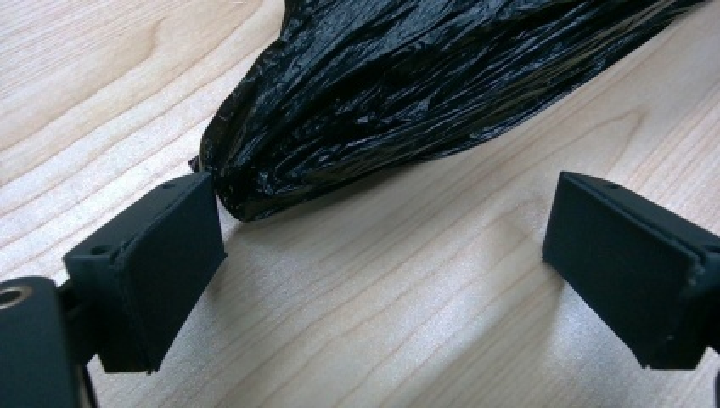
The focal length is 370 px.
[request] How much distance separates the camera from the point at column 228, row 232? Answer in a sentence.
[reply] The point at column 228, row 232 lies at roughly 102 mm from the camera.
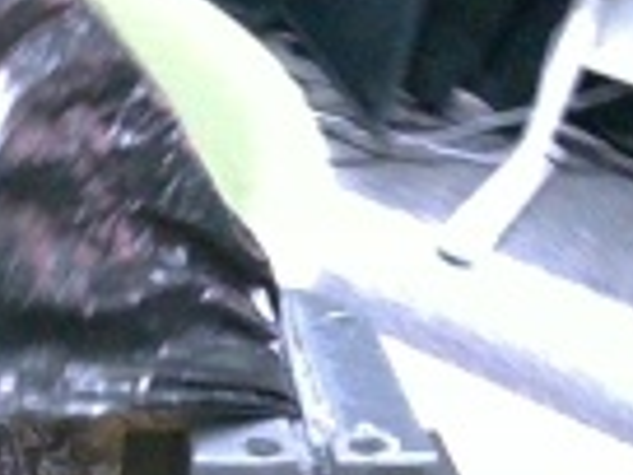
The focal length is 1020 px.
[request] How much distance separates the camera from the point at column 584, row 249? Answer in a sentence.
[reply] The point at column 584, row 249 lies at roughly 1832 mm from the camera.
